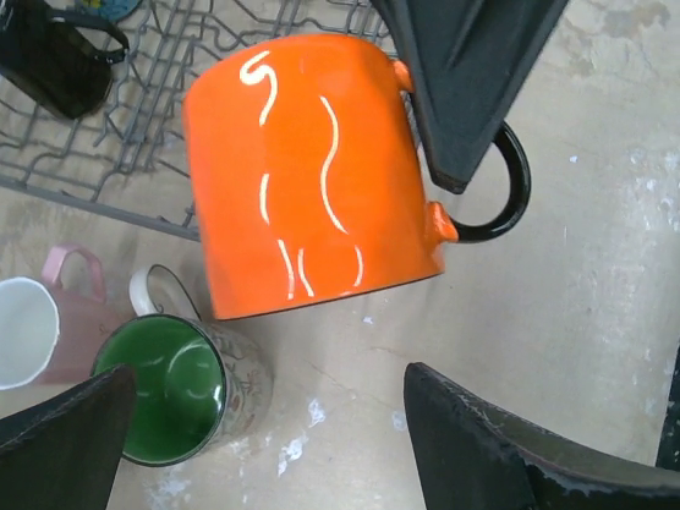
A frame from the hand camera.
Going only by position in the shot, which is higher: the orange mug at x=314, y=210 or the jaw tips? The orange mug at x=314, y=210 is higher in the shot.
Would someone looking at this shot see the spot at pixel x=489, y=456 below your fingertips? Yes.
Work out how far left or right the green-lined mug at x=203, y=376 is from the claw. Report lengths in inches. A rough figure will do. Approximately 3 in to the left.
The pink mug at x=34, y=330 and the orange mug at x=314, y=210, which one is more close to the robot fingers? It's the orange mug.
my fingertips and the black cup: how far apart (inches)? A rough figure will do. About 17 in straight-line.
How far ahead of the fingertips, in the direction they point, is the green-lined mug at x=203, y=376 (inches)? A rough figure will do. Approximately 6 in.
